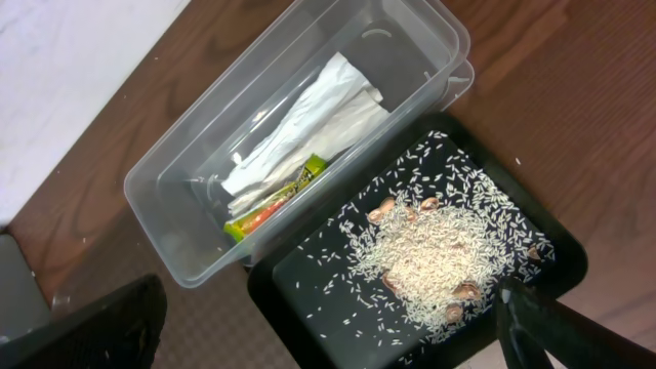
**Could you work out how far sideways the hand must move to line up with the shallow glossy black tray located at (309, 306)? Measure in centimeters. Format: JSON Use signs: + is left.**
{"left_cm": 1.9}

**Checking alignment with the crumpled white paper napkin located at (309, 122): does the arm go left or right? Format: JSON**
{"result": "left"}

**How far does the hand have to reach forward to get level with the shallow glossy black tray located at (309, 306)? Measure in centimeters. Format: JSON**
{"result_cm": 20.6}

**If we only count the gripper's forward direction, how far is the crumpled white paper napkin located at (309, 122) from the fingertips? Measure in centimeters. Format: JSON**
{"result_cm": 28.1}

